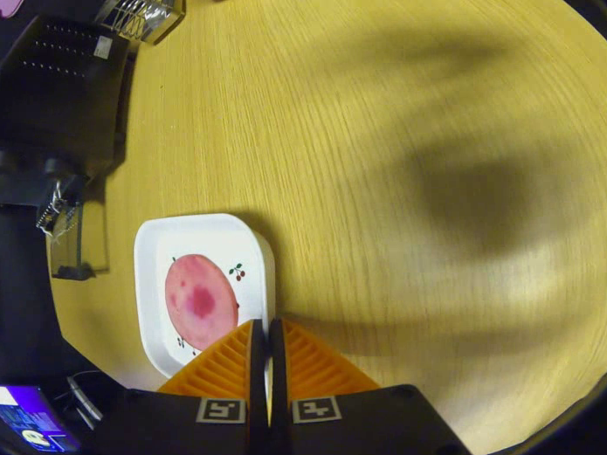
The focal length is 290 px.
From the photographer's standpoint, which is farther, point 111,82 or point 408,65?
point 111,82

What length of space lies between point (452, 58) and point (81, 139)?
356mm

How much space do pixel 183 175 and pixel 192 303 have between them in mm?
120

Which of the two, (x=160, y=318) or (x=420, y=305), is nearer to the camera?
(x=420, y=305)

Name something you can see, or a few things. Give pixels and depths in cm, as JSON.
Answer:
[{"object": "square black-and-white marker tag", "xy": [221, 409], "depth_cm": 6.4}, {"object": "food", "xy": [200, 300], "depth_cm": 19.5}]

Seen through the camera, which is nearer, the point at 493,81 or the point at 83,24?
the point at 493,81

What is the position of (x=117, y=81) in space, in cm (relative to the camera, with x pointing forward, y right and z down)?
(28.0, -25.0, -22.7)

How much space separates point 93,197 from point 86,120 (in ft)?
0.49

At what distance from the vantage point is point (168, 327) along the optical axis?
0.727ft

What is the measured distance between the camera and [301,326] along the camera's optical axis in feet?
0.57

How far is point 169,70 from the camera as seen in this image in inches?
8.98

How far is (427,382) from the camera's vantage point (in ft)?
0.44

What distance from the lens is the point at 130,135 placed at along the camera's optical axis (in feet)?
0.88

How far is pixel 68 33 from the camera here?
19.7cm

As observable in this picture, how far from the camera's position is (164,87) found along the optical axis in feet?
0.76

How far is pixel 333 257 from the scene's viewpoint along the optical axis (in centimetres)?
16.0

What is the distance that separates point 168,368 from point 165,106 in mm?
282

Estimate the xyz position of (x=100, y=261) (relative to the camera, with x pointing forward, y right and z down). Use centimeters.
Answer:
(33.5, -28.7, 6.3)
